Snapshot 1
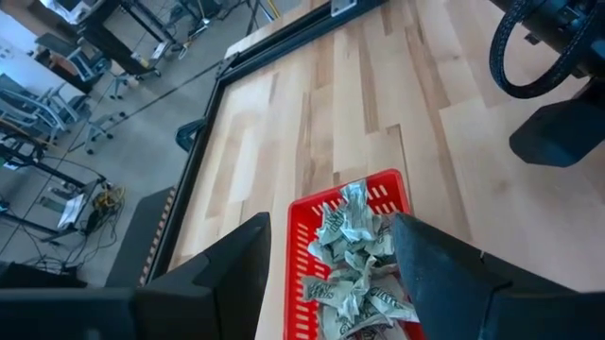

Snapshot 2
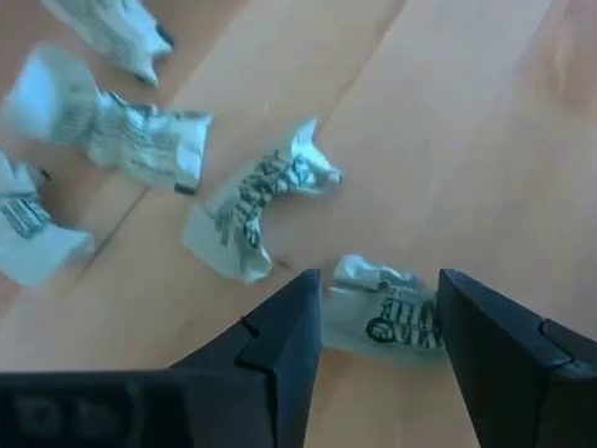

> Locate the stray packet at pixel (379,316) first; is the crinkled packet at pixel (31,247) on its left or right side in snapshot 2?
left
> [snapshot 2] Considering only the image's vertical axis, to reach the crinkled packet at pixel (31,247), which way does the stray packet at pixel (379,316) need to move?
up
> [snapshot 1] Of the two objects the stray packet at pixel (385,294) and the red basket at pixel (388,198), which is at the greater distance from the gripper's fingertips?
the red basket
